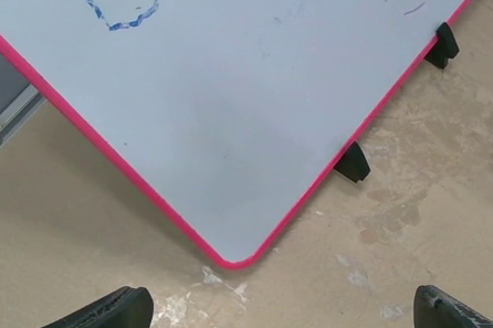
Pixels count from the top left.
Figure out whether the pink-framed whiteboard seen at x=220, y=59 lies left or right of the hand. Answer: Compared with the jaws, the pink-framed whiteboard seen at x=220, y=59 is off to the left.
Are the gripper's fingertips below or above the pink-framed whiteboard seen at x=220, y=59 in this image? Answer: The gripper's fingertips appear below the pink-framed whiteboard seen at x=220, y=59 in the image.
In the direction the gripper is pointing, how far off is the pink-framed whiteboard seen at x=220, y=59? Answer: Along the gripper's pointing direction, the pink-framed whiteboard seen at x=220, y=59 lies ahead of the fingertips by 18.7 cm.
